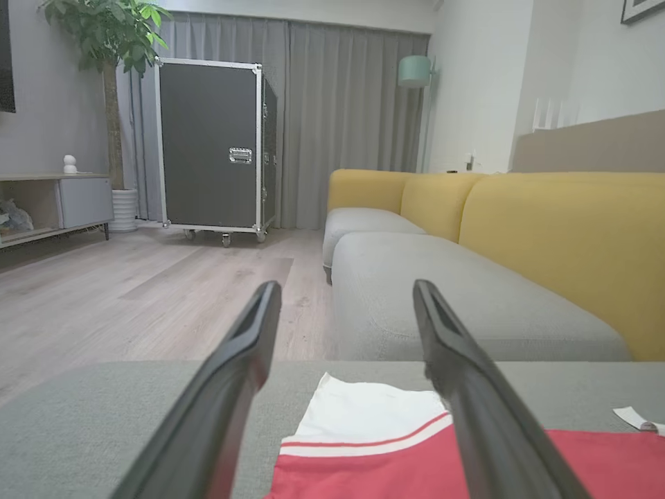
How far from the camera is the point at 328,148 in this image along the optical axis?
11.883 feet

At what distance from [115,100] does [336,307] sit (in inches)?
112.02

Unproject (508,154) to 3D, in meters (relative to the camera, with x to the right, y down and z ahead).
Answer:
(0.967, -0.522, 1.843)

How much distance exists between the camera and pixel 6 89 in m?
1.99

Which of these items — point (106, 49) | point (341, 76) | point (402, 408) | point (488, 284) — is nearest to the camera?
point (402, 408)

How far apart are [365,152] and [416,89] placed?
2.747 feet

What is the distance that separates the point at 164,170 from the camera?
2486mm

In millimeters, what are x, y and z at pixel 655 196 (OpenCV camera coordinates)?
(700, -116, 691)

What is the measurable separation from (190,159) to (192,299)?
1.31 meters

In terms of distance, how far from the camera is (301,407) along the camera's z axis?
340 millimetres

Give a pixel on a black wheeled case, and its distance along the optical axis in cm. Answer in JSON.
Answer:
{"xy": [213, 145], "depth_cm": 248.2}

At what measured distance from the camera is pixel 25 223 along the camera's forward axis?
2.06 metres

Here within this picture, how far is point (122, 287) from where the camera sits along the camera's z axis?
1696 mm

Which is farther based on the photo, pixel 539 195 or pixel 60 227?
pixel 60 227

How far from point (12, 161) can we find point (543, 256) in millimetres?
2983

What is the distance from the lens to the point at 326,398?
1.166 ft

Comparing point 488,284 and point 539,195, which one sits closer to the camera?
point 488,284

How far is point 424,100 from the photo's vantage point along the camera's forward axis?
3.59m
